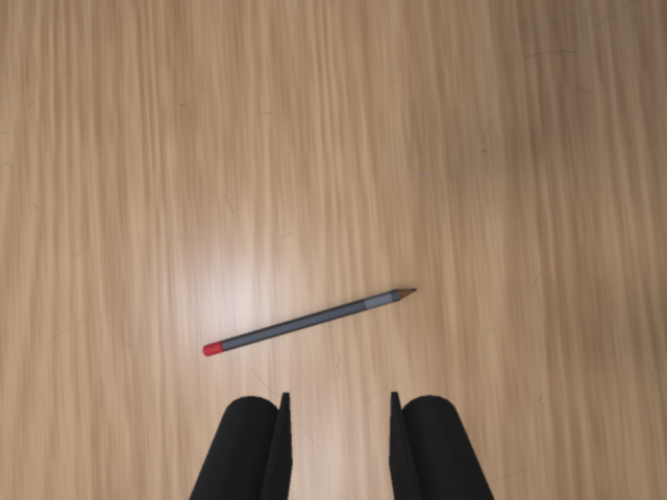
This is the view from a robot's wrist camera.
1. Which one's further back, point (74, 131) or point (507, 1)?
point (74, 131)
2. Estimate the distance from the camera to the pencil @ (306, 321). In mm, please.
253
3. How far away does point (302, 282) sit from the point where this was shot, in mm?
261
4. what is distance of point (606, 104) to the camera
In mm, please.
239
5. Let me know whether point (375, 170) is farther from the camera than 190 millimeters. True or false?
true
